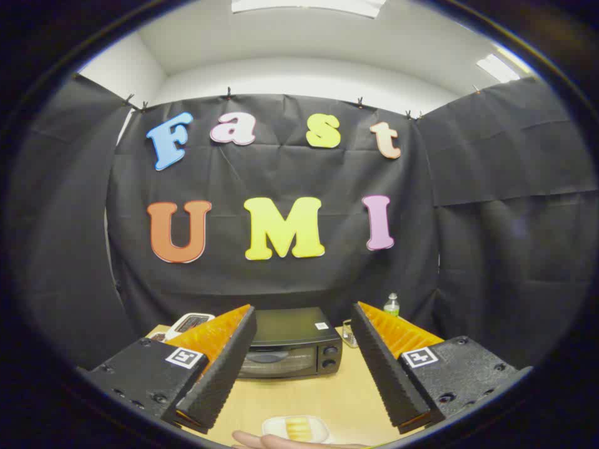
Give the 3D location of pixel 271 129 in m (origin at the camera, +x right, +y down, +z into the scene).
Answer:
(-0.156, -0.589, 0.986)

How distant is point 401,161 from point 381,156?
137 millimetres

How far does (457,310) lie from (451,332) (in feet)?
0.558

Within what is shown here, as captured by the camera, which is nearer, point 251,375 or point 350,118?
point 251,375

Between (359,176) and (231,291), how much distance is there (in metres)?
0.891

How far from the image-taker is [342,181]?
3.297 feet

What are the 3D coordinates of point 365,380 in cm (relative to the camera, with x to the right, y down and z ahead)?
(18.3, 50.0, 38.5)

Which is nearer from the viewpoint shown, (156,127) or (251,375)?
(251,375)

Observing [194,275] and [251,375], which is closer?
[251,375]

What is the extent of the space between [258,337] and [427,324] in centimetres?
111.7

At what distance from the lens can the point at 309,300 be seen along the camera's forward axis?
32.52 inches

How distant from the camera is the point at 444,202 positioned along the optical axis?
38.98 inches

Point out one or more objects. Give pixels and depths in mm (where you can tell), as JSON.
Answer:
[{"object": "smooth matt wood-look table", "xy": [306, 393]}, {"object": "oven", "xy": [291, 345], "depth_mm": 391}, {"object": "wall", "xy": [276, 175], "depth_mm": 952}, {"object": "food", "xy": [296, 429]}]

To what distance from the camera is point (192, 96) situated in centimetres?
94.0

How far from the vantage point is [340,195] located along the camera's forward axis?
0.984 m

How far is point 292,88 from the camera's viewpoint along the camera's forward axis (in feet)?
3.505

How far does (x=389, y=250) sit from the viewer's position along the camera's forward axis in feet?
3.125

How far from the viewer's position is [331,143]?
40.89 inches
